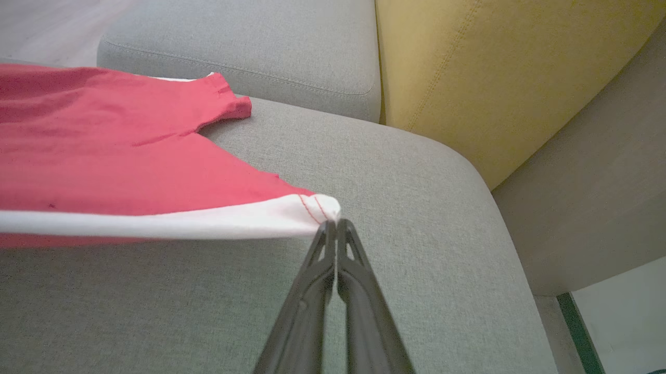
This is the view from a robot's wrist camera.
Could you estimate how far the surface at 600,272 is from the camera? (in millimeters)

546

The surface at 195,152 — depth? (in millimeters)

236

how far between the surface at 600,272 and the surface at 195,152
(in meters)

0.811

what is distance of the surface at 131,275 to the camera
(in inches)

7.2

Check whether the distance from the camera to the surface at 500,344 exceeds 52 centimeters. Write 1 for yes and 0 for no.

0

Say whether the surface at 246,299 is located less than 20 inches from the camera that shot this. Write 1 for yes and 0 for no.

1

